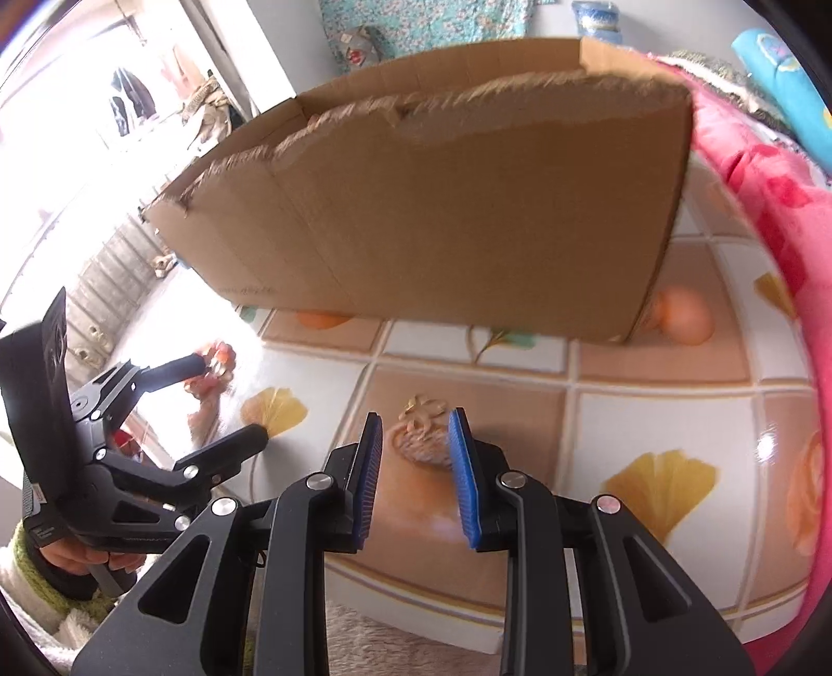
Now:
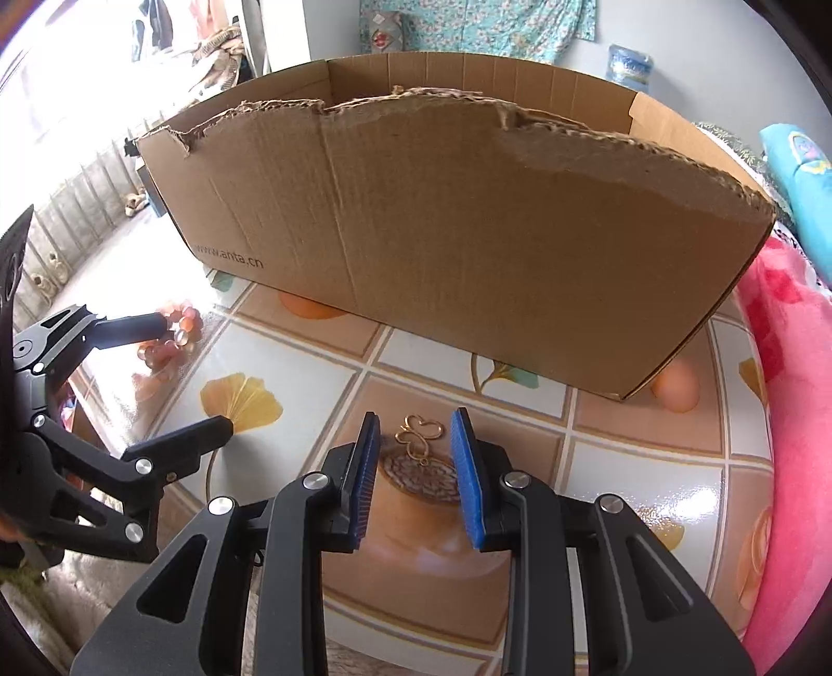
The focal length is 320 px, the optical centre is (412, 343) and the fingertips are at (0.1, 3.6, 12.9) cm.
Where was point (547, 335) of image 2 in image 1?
[523, 292]
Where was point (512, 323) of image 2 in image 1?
[488, 289]
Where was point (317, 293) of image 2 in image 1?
[326, 305]
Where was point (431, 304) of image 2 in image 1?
[414, 292]
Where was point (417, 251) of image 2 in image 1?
[382, 247]
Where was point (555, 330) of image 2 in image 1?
[528, 286]
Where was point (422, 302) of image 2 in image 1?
[406, 292]
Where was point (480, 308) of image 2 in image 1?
[454, 283]
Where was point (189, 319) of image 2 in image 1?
[223, 353]
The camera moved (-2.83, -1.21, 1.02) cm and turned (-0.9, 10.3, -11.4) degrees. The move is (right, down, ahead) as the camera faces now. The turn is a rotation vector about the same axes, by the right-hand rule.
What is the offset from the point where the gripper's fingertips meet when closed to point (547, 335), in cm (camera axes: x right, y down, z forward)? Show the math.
In image 1: (523, 292)
Lens distortion: small
Corrected for the turn = (523, 292) rotated by (0.9, -10.3, 11.4) degrees = (470, 306)
Parallax in x = 470 - 547 = -77 px
Pixels from centre = 470 - 412 = 58 px
Depth = (focal length * move right - pixels from centre * move ahead) / parallax = (320 * (-2.83) - 58 * 1.02) / (-77) = (-905.6 - 59.16) / (-77) = -964.76 / (-77) = 12.5 cm
Right of the camera: about 5.6 cm
Down from the camera: about -0.4 cm
From the fingertips = (right, down, depth) - fingertips = (5.6, -0.4, 12.5) - (0.1, 3.6, 12.9) = (5.5, -4.0, -0.4) cm
Between the fingers? no
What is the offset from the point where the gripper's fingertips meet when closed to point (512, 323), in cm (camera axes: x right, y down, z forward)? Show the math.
In image 1: (488, 289)
Lens distortion: small
Corrected for the turn = (488, 289) rotated by (0.9, -10.3, 11.4) degrees = (439, 296)
Parallax in x = 439 - 512 = -73 px
Pixels from centre = 439 - 412 = 27 px
Depth = (focal length * move right - pixels from centre * move ahead) / parallax = (320 * (-2.83) - 27 * 1.02) / (-73) = (-905.6 - 27.54) / (-73) = -933.14 / (-73) = 12.8 cm
Right of the camera: about 4.2 cm
Down from the camera: about -0.8 cm
From the fingertips = (right, down, depth) - fingertips = (4.2, -0.8, 12.8) - (0.1, 3.6, 12.9) = (4.1, -4.4, -0.1) cm
Between the fingers? no
